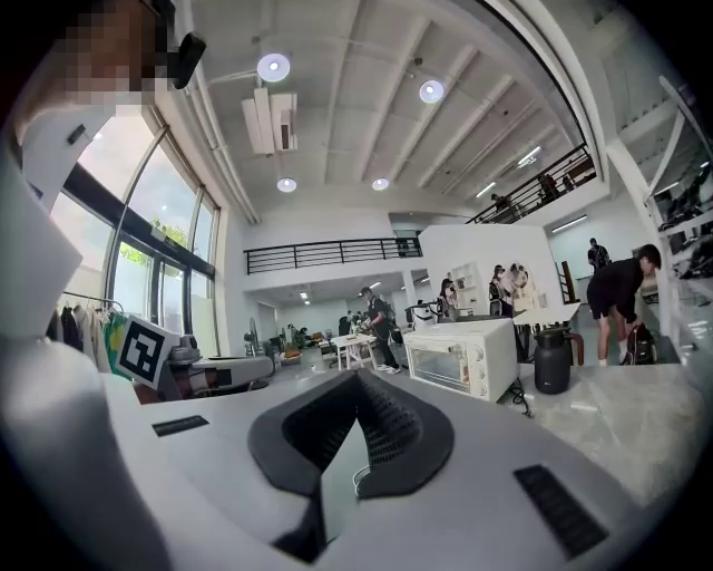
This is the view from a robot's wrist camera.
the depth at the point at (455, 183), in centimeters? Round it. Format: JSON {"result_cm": 610}
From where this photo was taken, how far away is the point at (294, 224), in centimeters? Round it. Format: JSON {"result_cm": 517}
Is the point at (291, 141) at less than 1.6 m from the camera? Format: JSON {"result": false}
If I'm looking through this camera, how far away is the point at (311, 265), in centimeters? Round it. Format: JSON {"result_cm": 500}
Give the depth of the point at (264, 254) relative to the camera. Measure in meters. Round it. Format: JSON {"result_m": 4.78}
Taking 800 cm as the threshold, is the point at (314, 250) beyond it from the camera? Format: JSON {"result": false}
